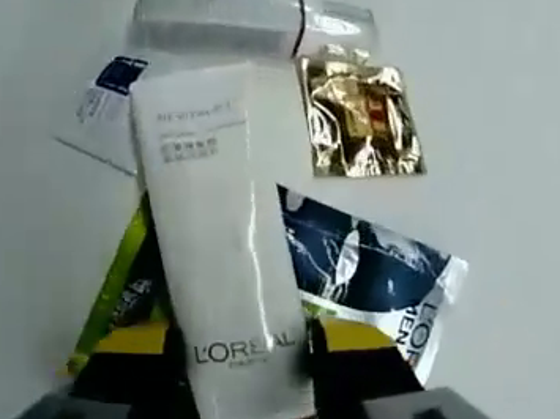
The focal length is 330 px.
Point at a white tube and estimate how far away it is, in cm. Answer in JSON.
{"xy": [216, 216], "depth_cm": 11.9}
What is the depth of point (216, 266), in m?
0.111
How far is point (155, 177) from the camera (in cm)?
13.0
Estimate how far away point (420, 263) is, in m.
0.140
